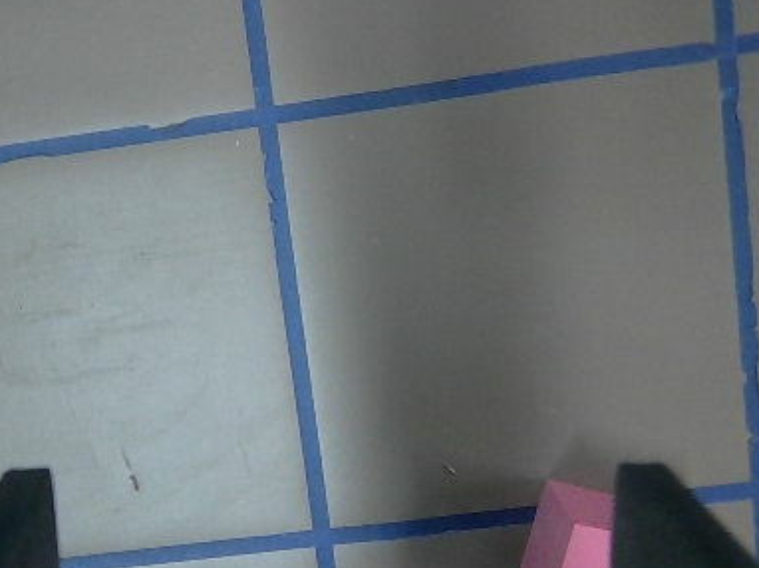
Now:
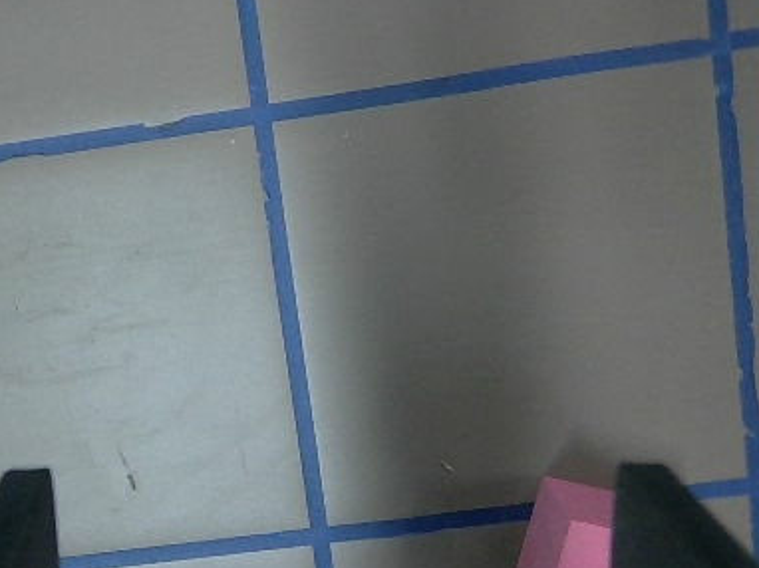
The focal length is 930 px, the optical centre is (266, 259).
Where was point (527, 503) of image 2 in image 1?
[530, 506]
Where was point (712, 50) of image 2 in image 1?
[717, 54]
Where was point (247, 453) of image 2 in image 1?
[250, 455]
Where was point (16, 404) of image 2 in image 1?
[20, 404]
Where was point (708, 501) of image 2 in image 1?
[711, 504]
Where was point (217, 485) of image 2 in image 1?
[220, 486]
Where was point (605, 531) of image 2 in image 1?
[606, 533]
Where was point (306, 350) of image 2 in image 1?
[310, 352]
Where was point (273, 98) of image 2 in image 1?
[278, 100]
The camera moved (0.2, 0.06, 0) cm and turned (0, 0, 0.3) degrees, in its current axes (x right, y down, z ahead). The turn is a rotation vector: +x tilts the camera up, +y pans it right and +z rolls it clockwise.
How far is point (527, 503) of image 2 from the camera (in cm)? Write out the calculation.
Same point in image 1: (530, 506)
Lens distortion: small
With the camera's turn undone = (530, 506) rotated by (0, 0, -0.3) degrees = (531, 505)
Shift in x = 531 - 527 = 4 px, too small to triangulate
Estimated depth ≈ 51.3 cm
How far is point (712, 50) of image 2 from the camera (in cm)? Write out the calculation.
Same point in image 1: (717, 54)
Lens distortion: small
With the camera's turn undone = (717, 54) rotated by (0, 0, -0.3) degrees = (716, 52)
Shift in x = 716 - 712 = 4 px, too small to triangulate
Estimated depth ≈ 47.8 cm
